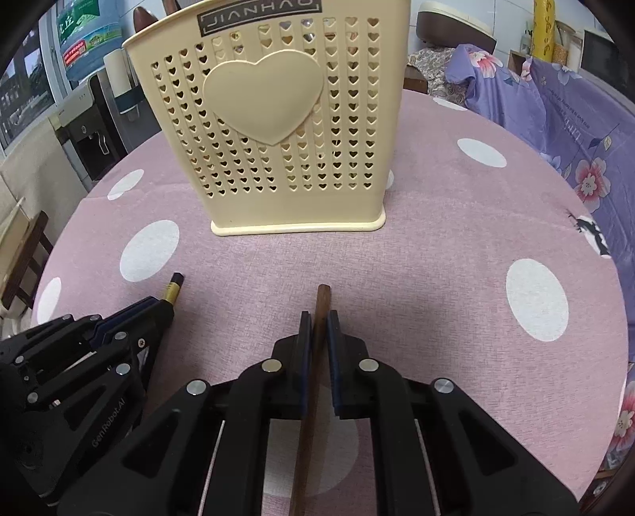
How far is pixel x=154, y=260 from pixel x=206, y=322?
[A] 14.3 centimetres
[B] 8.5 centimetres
[B] 8.5 centimetres
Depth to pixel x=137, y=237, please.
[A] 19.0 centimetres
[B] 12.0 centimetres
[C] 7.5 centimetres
[A] 19.0 centimetres
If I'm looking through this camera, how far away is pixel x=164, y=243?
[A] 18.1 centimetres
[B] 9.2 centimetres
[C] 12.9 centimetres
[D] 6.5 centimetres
[A] 18.1 centimetres
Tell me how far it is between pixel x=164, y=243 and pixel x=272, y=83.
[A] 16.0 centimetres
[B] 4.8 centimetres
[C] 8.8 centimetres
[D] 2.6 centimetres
[A] 16.0 centimetres
